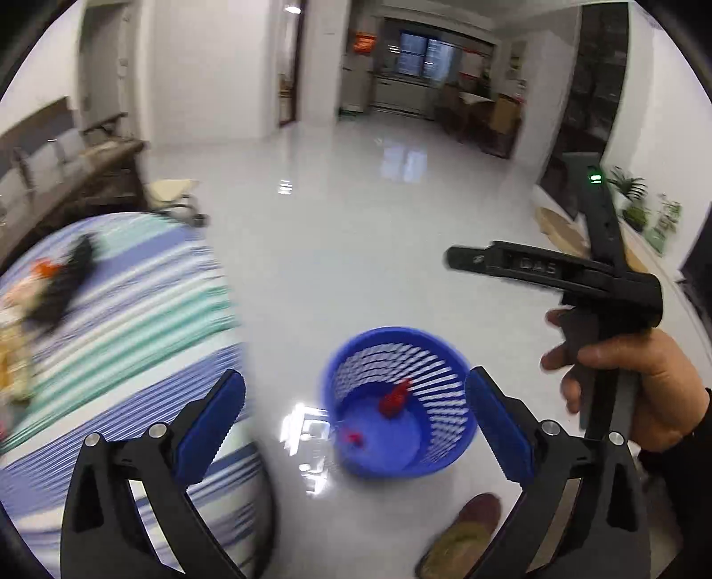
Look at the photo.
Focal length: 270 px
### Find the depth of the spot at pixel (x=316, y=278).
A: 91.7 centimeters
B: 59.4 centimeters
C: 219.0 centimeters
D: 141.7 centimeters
A

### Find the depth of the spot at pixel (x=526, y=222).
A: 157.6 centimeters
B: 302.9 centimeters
A

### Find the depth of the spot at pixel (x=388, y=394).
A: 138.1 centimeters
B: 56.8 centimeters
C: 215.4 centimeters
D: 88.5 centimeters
B

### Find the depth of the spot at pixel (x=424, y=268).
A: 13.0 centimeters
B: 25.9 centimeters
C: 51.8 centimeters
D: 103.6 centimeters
D

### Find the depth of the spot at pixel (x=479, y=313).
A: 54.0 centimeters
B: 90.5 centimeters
B

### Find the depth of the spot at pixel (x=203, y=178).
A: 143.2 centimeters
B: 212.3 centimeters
A

